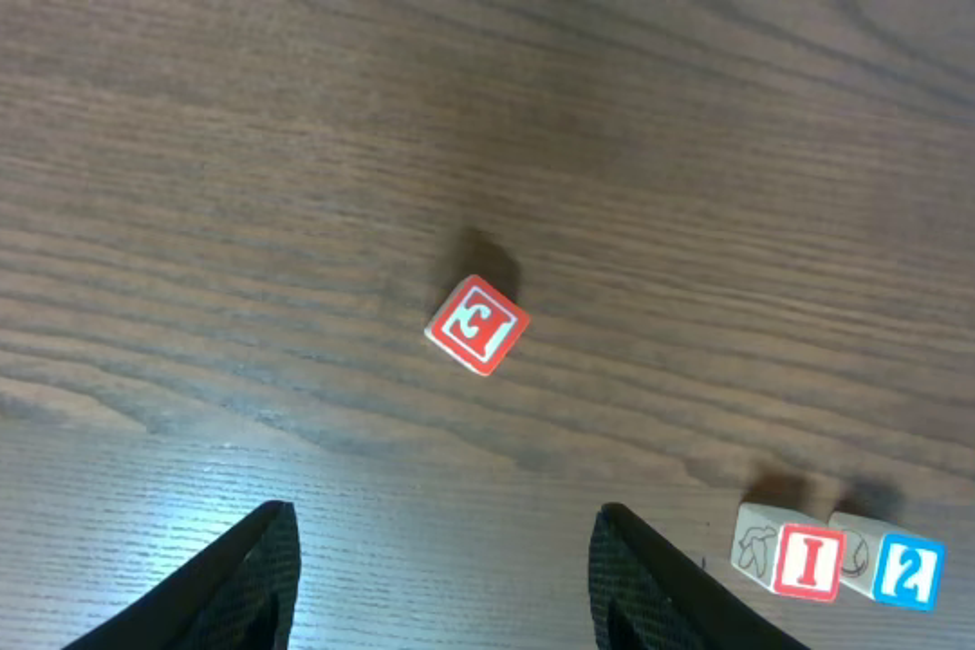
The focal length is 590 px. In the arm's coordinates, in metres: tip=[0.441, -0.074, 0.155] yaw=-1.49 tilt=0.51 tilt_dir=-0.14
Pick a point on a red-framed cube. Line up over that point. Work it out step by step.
Red-framed cube: at (477, 325)
Spot straight below the gripper: (391, 417)
Error right in the image ≈ 0.032 m
Error up in the image ≈ 0.040 m
Image right, in the arm's axes = (cos(yaw), sin(yaw)) = (cos(-1.49), sin(-1.49)) = (0.081, -0.997)
Image up, in the arm's axes = (-sin(yaw), cos(yaw)) = (0.997, 0.081)
Move = error right × image right + error up × image up = 0.032 × (0.081, -0.997) + 0.040 × (0.997, 0.081) = (0.042, -0.029) m
Target = tip + move = (0.441, -0.074) + (0.042, -0.029) = (0.483, -0.103) m
Length of the move = √(0.042² + (-0.029)²) = 0.051 m
Lined up already (within 0.02 m)? 0.051 ≥ 0.02, so no
